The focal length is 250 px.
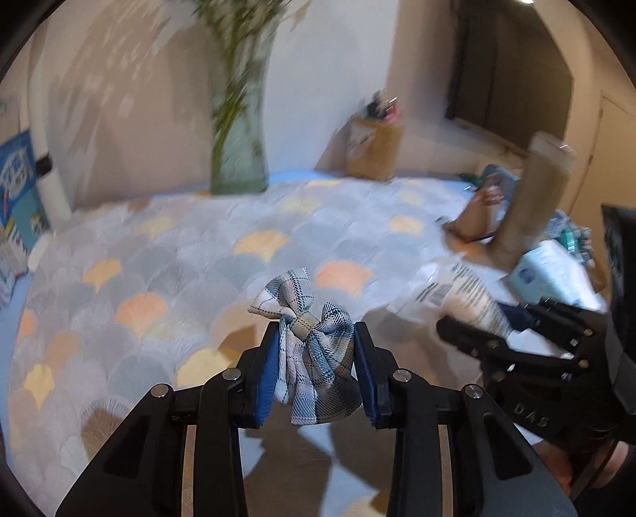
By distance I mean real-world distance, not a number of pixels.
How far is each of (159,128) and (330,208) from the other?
11.95 inches

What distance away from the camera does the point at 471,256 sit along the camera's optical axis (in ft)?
0.932

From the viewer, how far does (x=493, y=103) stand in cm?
35.7

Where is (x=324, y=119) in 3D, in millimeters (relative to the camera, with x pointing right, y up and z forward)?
(18, 264, 385)

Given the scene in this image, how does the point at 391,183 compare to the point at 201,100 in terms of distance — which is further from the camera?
the point at 391,183

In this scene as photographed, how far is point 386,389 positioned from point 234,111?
0.350 m

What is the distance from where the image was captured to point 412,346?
18.0 cm

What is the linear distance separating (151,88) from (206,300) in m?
0.340

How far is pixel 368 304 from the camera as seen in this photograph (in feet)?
0.688

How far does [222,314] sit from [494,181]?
38.5 cm

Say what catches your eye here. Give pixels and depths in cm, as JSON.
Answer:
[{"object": "packet", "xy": [457, 294], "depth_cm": 14.4}]

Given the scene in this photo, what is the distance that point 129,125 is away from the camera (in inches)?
9.95

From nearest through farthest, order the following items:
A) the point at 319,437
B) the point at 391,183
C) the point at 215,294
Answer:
the point at 319,437, the point at 215,294, the point at 391,183

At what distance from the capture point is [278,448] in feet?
0.383

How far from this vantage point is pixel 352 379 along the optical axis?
4.15 inches

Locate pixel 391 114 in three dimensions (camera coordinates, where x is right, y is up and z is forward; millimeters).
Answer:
(134, 265, 355)

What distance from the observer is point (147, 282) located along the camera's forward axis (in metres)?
0.197

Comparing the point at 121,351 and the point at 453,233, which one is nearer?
the point at 121,351
